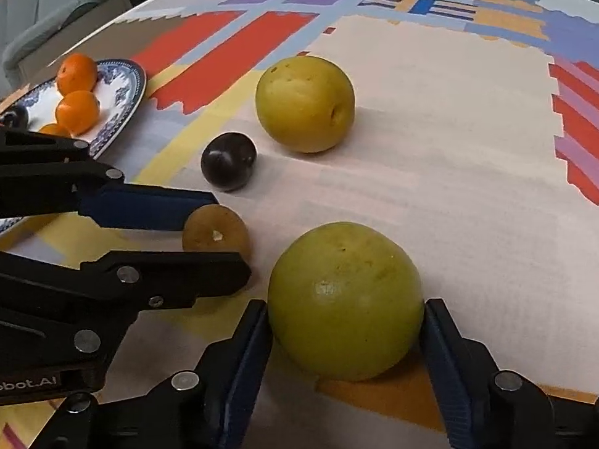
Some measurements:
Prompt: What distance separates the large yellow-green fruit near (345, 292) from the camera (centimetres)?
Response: 9.3 centimetres.

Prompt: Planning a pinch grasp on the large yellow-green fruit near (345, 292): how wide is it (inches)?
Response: 1.7 inches.

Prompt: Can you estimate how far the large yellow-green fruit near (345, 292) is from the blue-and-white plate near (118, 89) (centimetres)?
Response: 26.1 centimetres.

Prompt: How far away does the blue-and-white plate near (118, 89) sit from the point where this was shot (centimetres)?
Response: 24.8 centimetres.

